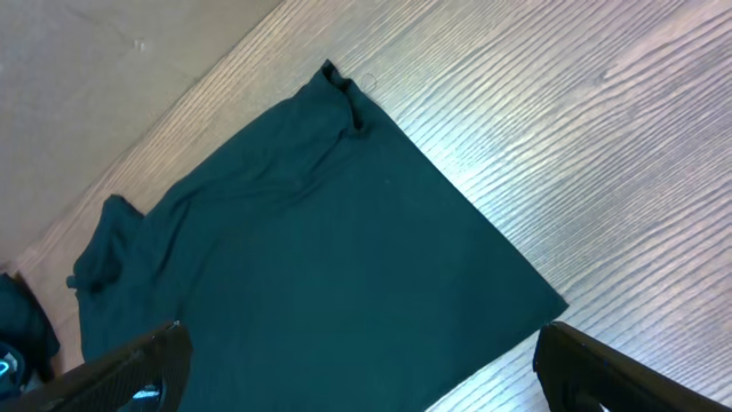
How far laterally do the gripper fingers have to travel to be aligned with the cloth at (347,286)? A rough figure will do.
I'd say 1 in to the left.

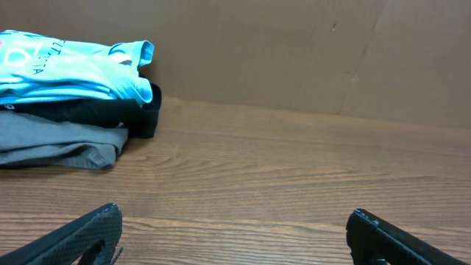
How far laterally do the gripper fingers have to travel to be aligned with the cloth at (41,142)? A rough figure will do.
I'd say 10 in to the left.

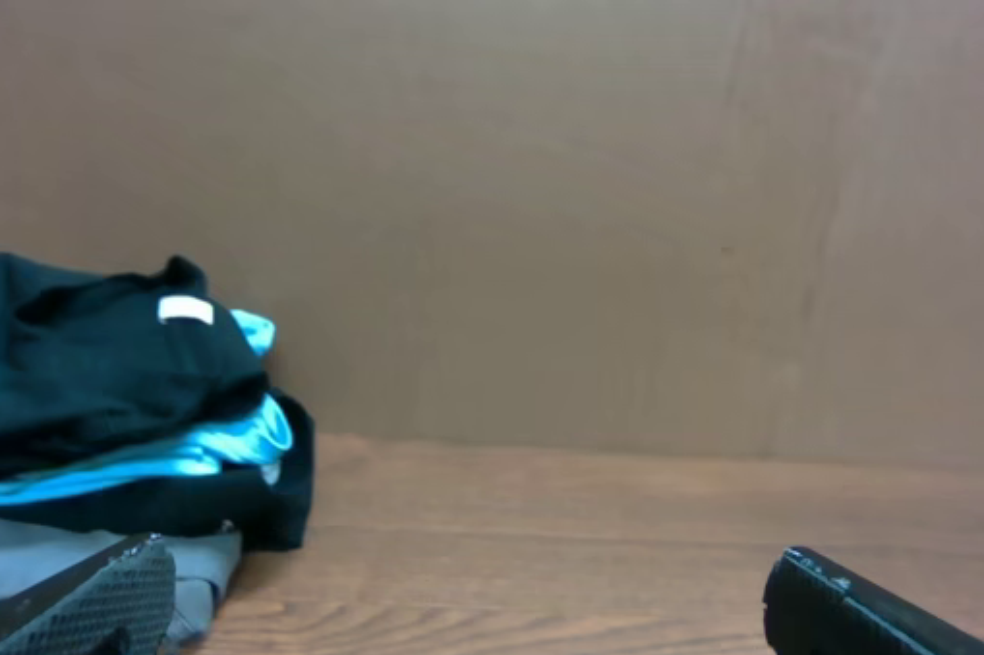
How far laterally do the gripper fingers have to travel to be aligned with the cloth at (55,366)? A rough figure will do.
I'd say 10 in to the left.

